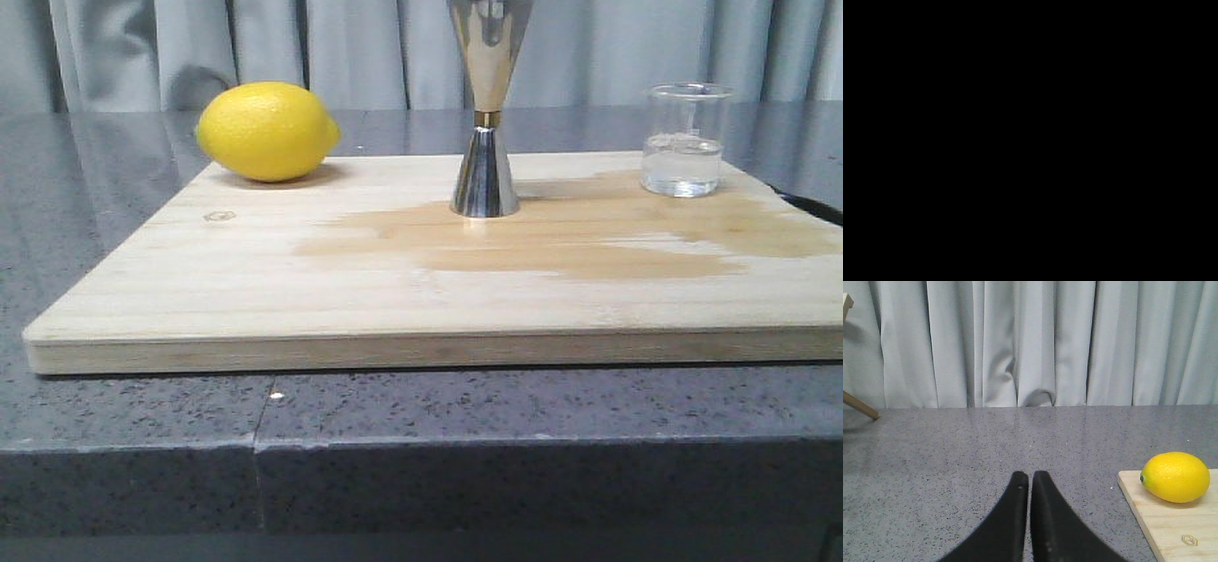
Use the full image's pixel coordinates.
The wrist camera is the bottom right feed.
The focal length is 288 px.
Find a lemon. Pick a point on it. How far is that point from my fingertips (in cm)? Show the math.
Where the fingertips would meet: at (1029, 491), depth ≈ 11.6 cm
Lemon: at (1176, 477), depth ≈ 36.5 cm
Ahead = object depth - fingertip depth = 36.5 - 11.6 = 24.9 cm
Right of the fingertips ≈ 18.3 cm
Down from the fingertips ≈ 5.2 cm
Total distance = √(ahead² + right² + down²) = √(24.9² + 18.3² + 5.2²) = 31.3 cm
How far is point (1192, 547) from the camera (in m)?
0.33
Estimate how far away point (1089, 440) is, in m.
0.59
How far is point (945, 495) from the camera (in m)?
0.43
